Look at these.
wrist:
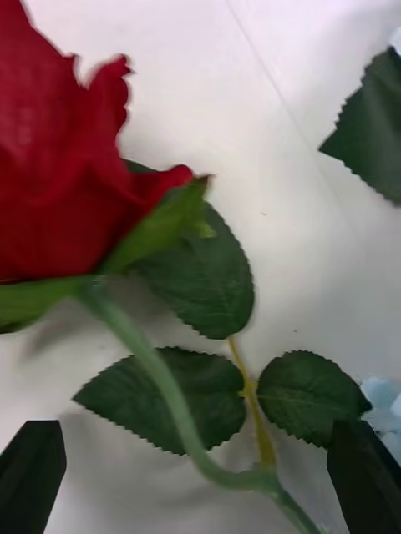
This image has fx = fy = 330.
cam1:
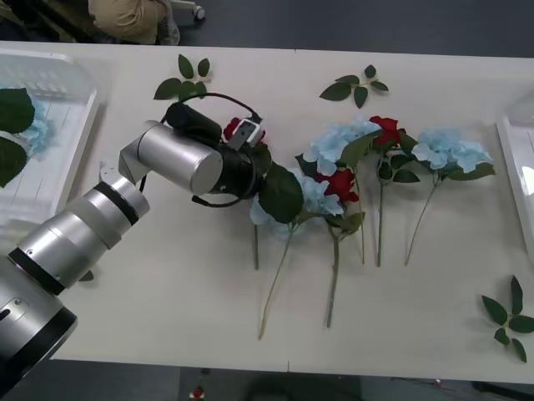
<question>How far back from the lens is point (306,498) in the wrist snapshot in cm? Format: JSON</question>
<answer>{"result_cm": 13}</answer>
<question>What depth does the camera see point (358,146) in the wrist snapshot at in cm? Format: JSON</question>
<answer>{"result_cm": 13}</answer>
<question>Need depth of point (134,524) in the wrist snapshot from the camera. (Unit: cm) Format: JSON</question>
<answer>{"result_cm": 11}</answer>
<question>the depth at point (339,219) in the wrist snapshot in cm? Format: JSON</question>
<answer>{"result_cm": 13}</answer>
